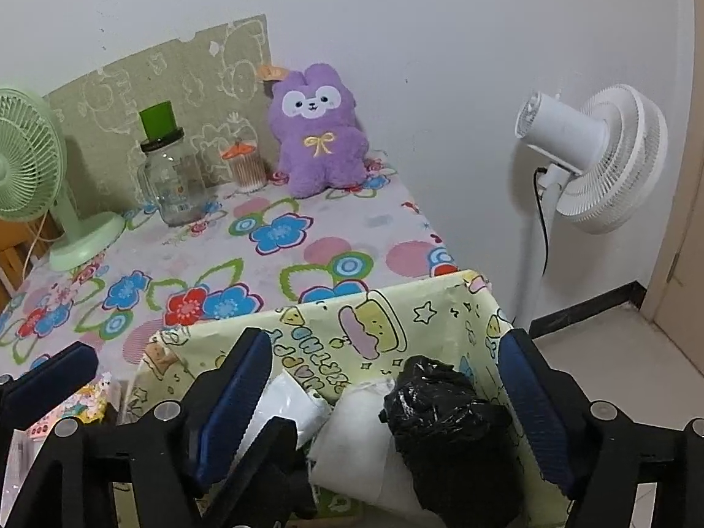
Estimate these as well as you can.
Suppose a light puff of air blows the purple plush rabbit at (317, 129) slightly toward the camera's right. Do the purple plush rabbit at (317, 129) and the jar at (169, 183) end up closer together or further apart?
further apart
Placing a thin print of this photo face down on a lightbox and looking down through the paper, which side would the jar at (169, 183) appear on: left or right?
right
